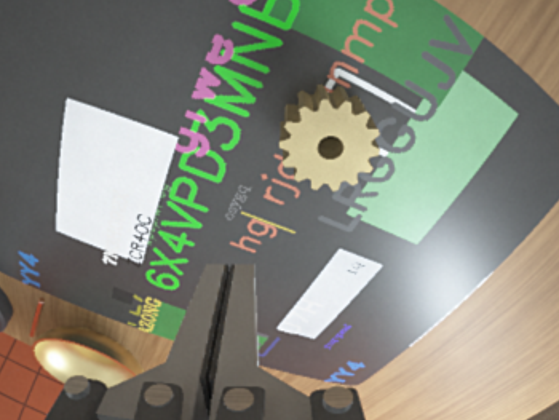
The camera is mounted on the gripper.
less depth (the gear at pixel (x=331, y=150) vs the bowl at pixel (x=83, y=360)): The gear.
the point at (x=115, y=320) vs the point at (x=269, y=118) depth delta: 9.9 centimeters.
the point at (x=152, y=0) z-depth: 13.3 centimeters.
